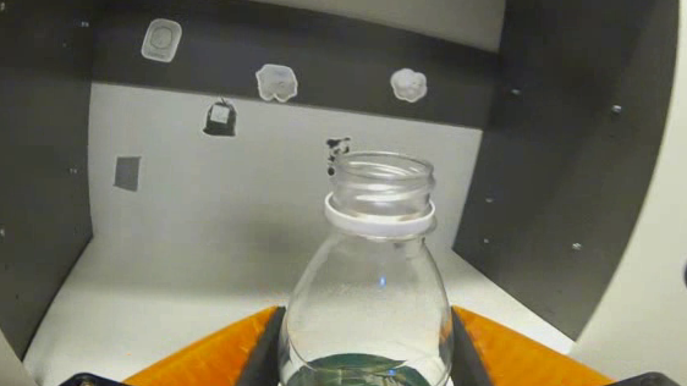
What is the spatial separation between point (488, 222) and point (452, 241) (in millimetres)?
84

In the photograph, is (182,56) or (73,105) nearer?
(73,105)

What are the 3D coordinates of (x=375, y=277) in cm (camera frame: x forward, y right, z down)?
(11.7, 1.0, 3.0)

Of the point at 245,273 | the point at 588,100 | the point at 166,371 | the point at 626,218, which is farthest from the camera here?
the point at 245,273

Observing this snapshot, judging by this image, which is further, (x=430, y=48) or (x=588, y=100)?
(x=430, y=48)

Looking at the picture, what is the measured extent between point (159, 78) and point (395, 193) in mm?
348

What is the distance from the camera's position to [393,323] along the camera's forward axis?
0.12 metres

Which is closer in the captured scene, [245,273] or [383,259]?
[383,259]

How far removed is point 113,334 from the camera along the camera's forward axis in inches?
10.08

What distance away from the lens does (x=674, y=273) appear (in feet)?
0.69

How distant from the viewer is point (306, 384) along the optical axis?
4.74 inches

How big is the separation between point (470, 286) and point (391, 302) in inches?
14.33

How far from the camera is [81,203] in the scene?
35.3 centimetres

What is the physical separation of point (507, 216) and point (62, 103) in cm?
48.5

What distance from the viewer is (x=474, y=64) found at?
451 millimetres

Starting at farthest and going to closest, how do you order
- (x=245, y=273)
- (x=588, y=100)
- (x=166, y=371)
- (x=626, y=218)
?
(x=245, y=273) → (x=588, y=100) → (x=626, y=218) → (x=166, y=371)

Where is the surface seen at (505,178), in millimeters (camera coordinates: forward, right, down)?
(444, 195, -15)

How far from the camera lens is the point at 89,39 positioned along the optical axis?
0.967ft

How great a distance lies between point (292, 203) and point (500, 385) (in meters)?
0.38

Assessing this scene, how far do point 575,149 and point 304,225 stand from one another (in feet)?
1.04

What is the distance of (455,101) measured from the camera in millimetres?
464

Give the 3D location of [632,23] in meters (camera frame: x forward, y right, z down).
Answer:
(0.257, 0.270, -0.169)

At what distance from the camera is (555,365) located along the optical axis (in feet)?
0.32
